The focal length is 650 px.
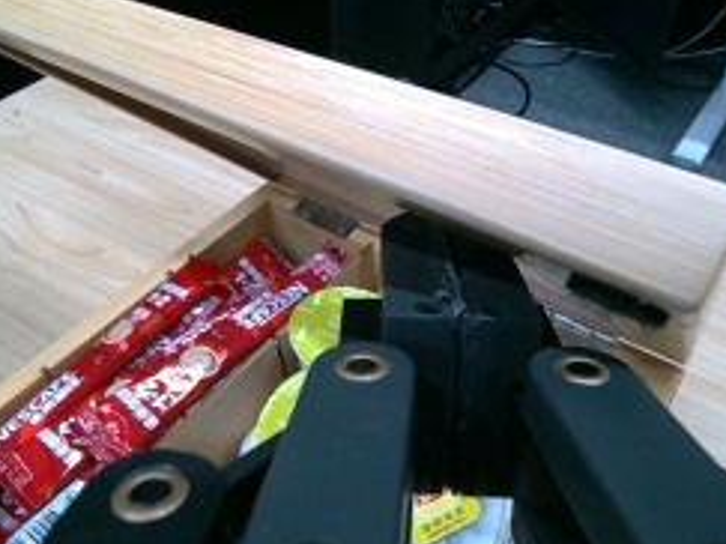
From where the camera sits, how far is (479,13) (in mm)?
1740

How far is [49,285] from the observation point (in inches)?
16.73

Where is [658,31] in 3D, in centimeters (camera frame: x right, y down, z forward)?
(68.0, -55.3, 144.5)

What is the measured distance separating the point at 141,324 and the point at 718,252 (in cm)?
25.7

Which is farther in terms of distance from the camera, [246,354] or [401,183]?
[246,354]

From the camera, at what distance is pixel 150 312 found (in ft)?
0.963

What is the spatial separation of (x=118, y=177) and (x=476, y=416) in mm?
473

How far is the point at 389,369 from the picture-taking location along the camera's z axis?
0.073 metres

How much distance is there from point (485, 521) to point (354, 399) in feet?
0.606

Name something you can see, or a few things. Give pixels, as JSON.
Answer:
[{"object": "raised lid", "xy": [348, 133]}]

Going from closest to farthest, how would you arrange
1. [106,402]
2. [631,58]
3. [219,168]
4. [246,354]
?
[106,402], [246,354], [219,168], [631,58]

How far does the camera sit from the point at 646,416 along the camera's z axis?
65mm

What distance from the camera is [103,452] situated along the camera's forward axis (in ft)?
0.805

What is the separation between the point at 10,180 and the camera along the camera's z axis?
50.9 centimetres

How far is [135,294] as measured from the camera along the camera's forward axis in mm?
307

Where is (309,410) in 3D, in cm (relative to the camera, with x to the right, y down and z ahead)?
(-0.5, 1.4, 6.6)

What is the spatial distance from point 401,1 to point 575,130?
533mm

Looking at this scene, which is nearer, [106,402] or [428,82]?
[106,402]
